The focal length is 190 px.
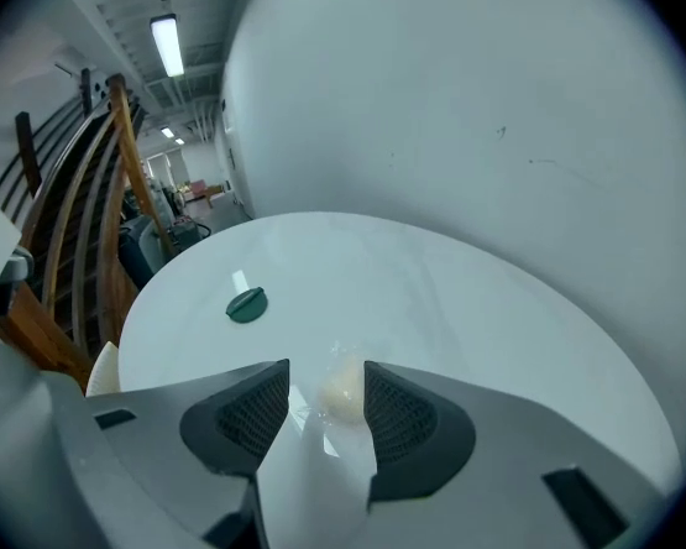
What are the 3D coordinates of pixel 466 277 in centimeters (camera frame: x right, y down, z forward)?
(18.5, 0.5, 25.5)

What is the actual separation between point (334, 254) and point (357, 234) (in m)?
0.09

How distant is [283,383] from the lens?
0.10 meters

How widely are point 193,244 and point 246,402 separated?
108.00 inches

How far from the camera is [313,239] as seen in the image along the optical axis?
0.37 m

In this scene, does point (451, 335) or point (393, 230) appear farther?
point (393, 230)

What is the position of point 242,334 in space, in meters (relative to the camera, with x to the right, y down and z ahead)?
(-0.115, 0.070, 0.194)

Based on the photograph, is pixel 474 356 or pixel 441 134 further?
pixel 441 134

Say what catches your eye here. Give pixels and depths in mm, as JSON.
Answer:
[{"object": "white oval table", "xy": [466, 294], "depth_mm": 226}, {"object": "small cream ball", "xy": [339, 393], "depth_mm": 144}]

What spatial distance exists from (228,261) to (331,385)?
0.30 metres

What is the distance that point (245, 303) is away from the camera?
0.699 ft

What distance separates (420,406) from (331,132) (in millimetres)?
737

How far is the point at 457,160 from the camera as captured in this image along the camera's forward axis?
0.31 meters

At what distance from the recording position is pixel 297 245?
351mm

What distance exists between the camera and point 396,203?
0.48m

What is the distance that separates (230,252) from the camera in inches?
13.68

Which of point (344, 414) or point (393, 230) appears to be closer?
point (344, 414)

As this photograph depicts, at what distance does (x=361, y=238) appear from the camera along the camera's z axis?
0.36 metres
